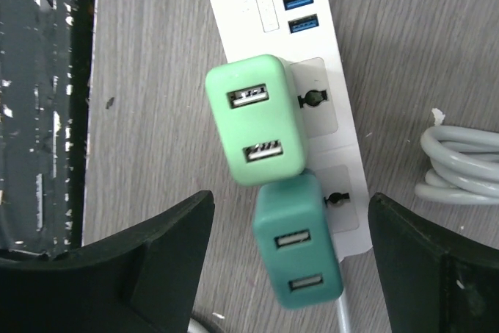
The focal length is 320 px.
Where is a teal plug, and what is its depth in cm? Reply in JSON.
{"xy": [290, 228], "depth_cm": 10.8}
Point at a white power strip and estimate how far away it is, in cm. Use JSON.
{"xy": [254, 17], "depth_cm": 13.4}
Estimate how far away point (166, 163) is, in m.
0.186
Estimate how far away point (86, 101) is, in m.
0.181
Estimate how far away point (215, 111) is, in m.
0.099
